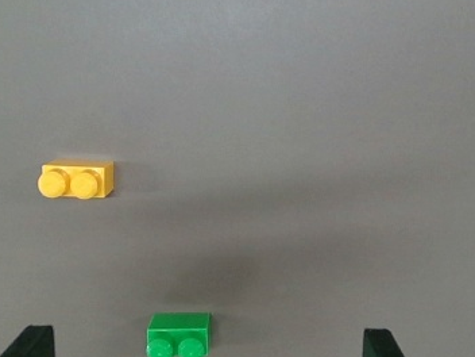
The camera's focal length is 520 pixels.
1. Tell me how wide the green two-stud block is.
0.064 m
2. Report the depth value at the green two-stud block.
0.536 m
